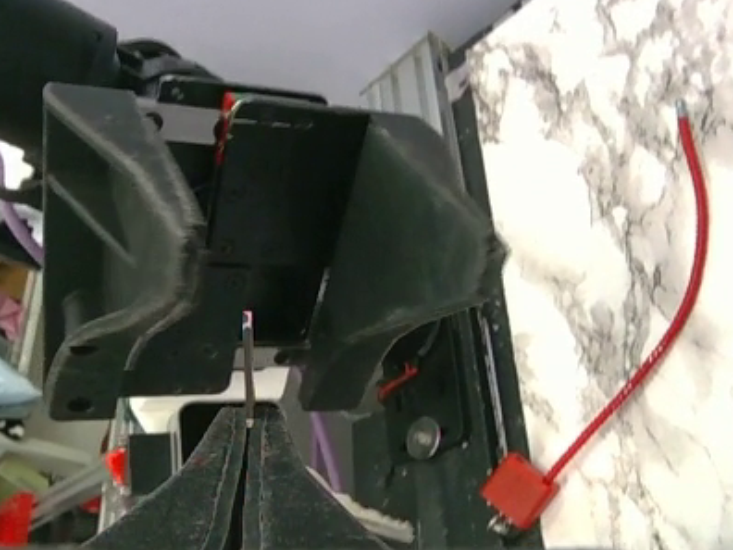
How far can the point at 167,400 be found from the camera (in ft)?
0.855

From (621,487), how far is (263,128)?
0.309 meters

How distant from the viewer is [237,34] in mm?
683

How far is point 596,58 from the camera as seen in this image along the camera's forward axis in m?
0.538

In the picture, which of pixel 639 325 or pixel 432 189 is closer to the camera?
pixel 432 189

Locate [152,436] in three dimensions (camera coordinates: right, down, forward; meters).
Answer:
(-0.080, 0.060, 0.261)

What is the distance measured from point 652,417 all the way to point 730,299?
7.4 cm

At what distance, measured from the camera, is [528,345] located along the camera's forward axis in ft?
1.597

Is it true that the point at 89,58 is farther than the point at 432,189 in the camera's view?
Yes

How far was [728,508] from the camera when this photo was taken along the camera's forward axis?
1.193 ft

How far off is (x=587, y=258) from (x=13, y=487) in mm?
1987

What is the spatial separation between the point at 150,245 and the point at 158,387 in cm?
10.3

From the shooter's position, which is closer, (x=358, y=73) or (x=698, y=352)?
(x=698, y=352)

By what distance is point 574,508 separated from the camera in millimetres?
420

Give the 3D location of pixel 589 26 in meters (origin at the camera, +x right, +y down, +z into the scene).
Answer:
(0.158, -0.177, 0.553)

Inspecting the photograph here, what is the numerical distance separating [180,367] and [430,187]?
106mm

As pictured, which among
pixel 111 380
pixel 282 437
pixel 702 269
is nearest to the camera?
pixel 282 437

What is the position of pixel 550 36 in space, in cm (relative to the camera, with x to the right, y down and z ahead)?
(13.7, -18.0, 57.9)

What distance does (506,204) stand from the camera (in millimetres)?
550

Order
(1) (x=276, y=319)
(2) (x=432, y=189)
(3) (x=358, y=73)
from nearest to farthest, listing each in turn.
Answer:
1. (2) (x=432, y=189)
2. (1) (x=276, y=319)
3. (3) (x=358, y=73)

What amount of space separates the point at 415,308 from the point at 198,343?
0.275 ft

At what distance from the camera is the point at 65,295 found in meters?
0.192

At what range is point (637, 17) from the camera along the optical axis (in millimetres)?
523
